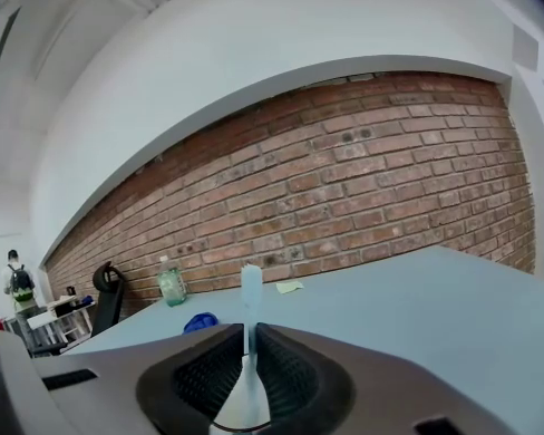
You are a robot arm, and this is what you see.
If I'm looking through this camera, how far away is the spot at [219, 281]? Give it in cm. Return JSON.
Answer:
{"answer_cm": 66.3}
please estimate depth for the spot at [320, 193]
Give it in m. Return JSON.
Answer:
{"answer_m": 0.594}
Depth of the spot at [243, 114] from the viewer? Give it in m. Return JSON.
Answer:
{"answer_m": 0.647}
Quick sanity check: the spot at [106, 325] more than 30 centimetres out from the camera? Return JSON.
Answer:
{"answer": true}
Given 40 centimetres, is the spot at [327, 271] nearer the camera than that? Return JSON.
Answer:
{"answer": false}
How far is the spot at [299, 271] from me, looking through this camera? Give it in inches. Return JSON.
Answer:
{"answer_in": 23.7}
